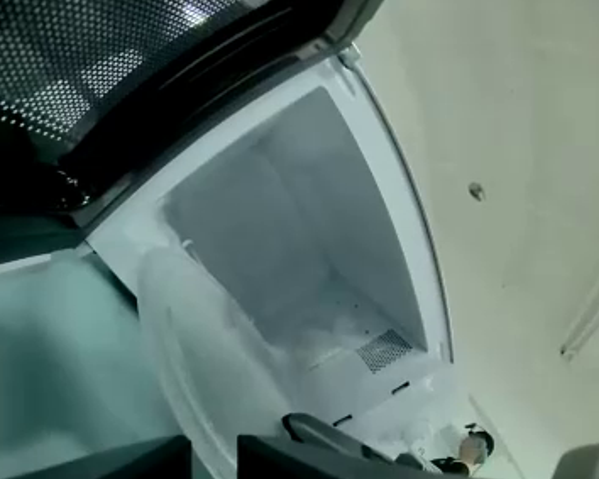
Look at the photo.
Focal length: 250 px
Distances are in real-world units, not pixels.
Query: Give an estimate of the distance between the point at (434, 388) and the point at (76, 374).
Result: 34.4 centimeters
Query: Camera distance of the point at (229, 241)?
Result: 43.7 centimeters
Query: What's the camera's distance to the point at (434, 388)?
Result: 26.9 centimeters
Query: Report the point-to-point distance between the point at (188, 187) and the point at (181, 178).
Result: 24.8 centimeters
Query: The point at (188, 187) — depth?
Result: 39.8 centimeters
